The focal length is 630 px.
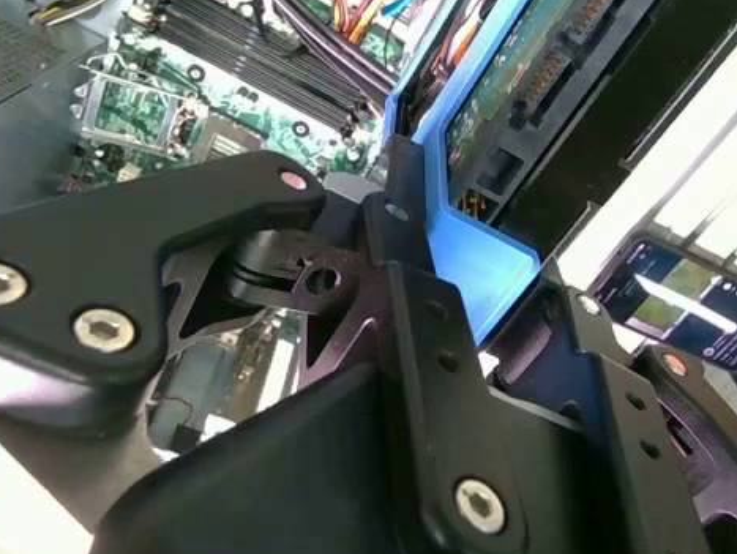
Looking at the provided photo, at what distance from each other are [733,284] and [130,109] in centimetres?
45.9

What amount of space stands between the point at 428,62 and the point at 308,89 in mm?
191

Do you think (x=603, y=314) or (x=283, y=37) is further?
(x=283, y=37)

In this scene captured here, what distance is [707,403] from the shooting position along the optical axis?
109mm

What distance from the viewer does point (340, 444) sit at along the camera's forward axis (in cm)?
7.2

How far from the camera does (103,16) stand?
396mm

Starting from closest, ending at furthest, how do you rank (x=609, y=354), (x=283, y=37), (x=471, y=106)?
(x=609, y=354)
(x=471, y=106)
(x=283, y=37)

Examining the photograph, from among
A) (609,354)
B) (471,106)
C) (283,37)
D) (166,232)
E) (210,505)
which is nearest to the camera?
(210,505)

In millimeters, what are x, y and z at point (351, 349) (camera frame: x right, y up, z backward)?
(-3, -11, -98)

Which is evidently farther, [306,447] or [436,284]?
[436,284]

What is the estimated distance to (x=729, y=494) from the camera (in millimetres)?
97

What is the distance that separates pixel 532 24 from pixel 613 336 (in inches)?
2.65

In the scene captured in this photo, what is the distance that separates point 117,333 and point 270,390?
40.2cm

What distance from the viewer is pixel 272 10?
343mm

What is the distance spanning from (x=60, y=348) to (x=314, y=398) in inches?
1.11

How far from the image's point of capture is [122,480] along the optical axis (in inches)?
2.68

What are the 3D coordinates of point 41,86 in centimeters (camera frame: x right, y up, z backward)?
(-17.6, 10.3, -34.1)

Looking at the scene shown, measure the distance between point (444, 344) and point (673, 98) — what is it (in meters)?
0.07

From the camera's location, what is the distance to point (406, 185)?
0.433ft

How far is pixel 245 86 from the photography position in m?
0.40

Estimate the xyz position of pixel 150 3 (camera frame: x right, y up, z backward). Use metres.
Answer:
(-0.127, 0.160, -0.363)

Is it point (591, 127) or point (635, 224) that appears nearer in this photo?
point (591, 127)

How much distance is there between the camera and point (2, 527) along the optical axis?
0.229 feet
